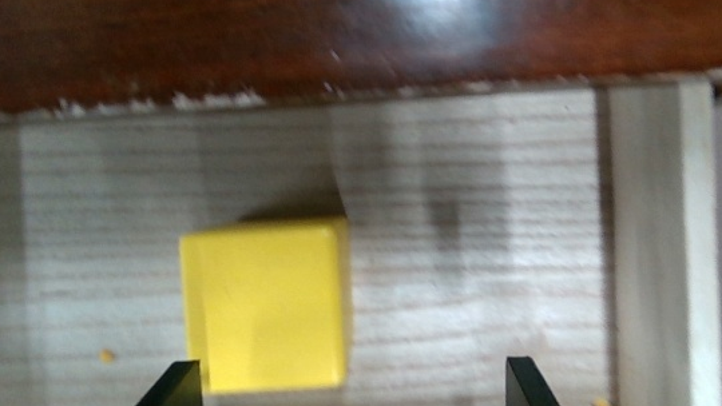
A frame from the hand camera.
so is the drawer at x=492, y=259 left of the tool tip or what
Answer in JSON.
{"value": false}

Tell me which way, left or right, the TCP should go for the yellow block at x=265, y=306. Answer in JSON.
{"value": "left"}

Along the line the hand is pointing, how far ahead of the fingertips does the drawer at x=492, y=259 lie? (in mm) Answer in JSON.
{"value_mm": 46}

